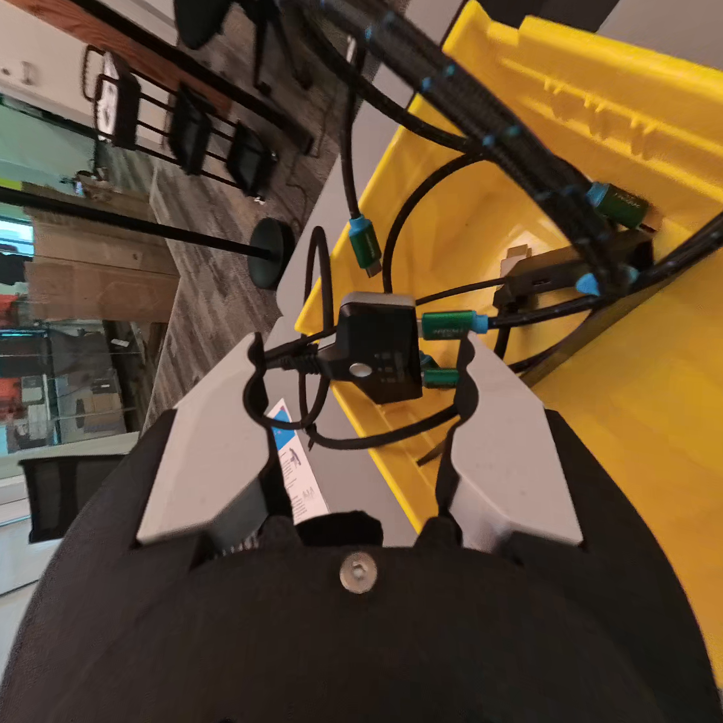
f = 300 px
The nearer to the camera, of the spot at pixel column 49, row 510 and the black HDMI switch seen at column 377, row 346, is the black HDMI switch seen at column 377, row 346.
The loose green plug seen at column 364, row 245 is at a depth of twenty centimetres.
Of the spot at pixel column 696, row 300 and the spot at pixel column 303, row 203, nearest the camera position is the spot at pixel column 696, row 300.
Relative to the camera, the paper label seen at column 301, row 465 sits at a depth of forty-six centimetres.
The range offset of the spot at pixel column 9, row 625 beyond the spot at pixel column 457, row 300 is two hundred sixty-six centimetres.
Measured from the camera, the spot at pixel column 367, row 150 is thirty-three centimetres away.
